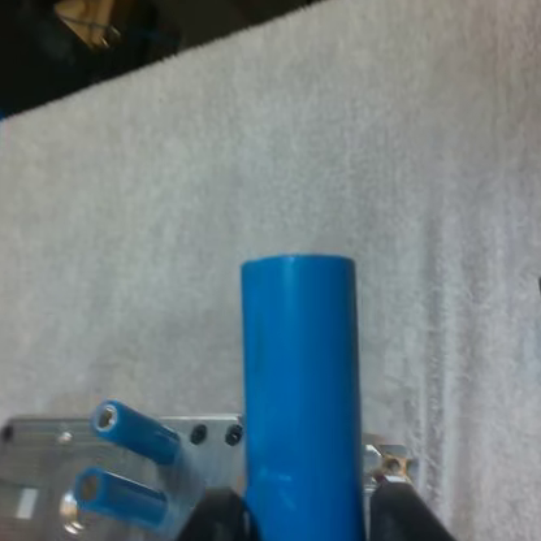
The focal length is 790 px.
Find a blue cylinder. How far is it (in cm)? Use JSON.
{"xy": [299, 298], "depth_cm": 10.1}
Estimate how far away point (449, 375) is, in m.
0.404
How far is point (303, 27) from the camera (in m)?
0.575
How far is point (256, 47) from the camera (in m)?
0.592
